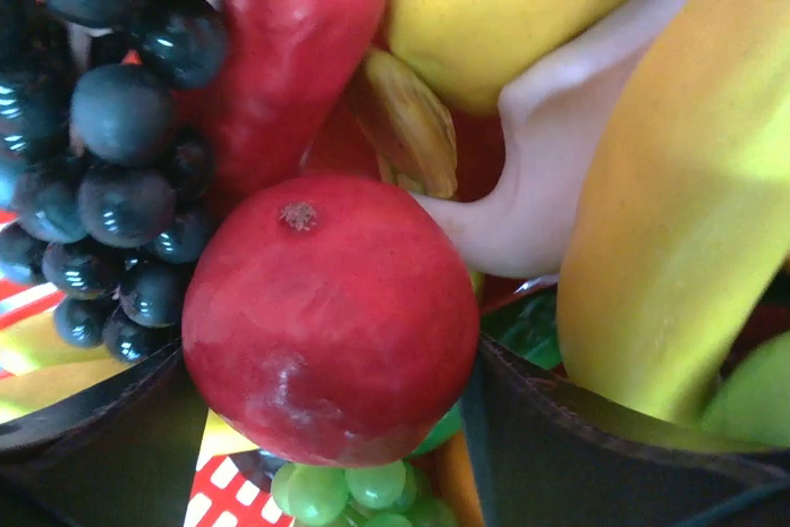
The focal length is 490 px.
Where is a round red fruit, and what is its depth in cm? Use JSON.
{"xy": [330, 317], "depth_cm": 9.7}
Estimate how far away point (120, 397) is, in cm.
8.9
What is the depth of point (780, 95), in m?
0.065
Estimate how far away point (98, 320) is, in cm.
13.3
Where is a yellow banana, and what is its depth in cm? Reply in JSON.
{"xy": [696, 204], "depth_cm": 7.7}
